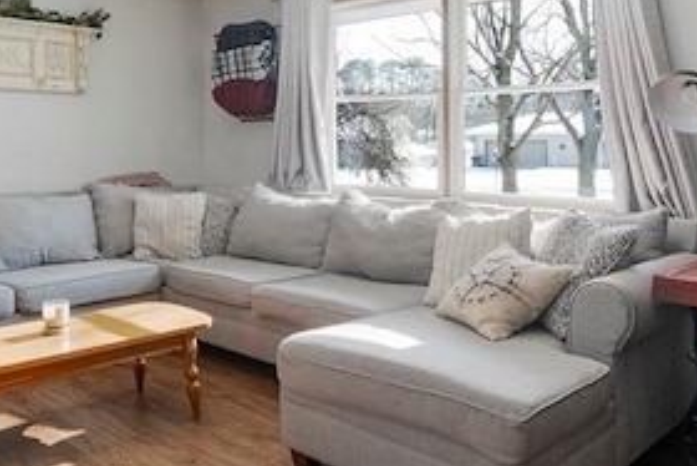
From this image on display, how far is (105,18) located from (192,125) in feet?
3.35

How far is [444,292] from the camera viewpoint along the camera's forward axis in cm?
299

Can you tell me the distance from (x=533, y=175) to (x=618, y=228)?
3.71 feet

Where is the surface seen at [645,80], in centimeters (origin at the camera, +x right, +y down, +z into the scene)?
(128, -66, 316)

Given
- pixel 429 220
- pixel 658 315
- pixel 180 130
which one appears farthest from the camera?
pixel 180 130

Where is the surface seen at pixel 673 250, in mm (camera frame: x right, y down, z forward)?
(1326, 60, 3069)

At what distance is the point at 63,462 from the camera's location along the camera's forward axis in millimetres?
2711

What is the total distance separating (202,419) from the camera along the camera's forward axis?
3135 millimetres

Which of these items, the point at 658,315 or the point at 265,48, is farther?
the point at 265,48

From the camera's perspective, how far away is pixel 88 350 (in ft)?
8.91

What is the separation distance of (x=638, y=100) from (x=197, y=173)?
3328 millimetres

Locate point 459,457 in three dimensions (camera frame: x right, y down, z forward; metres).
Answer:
(0.30, 0.61, 2.11)

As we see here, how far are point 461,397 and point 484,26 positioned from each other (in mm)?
2475

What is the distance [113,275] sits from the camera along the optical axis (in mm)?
3939

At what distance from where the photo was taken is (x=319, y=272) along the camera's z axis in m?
3.90

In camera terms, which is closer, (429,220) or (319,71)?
(429,220)

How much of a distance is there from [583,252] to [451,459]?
998 mm

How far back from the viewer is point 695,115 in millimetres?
2791

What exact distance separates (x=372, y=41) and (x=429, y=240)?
5.36 feet

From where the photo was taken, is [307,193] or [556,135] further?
[307,193]

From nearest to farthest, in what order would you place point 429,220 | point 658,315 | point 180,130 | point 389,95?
point 658,315 < point 429,220 < point 389,95 < point 180,130

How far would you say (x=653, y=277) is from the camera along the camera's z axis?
2.48 metres

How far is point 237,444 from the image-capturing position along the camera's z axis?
2896 mm
